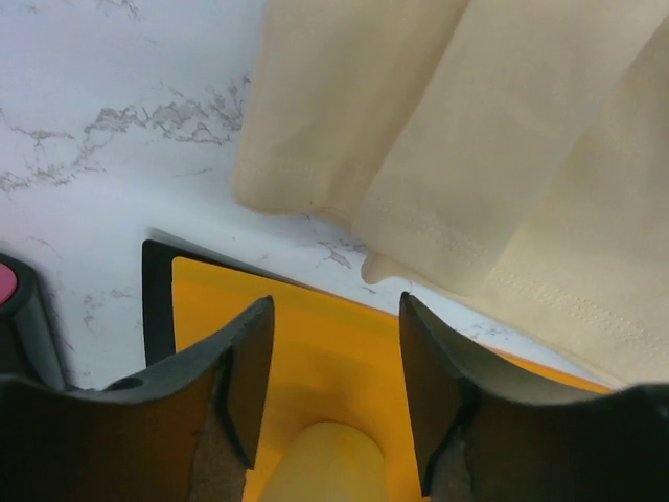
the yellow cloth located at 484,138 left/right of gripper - Right
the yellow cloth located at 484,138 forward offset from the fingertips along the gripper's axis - 0.026m
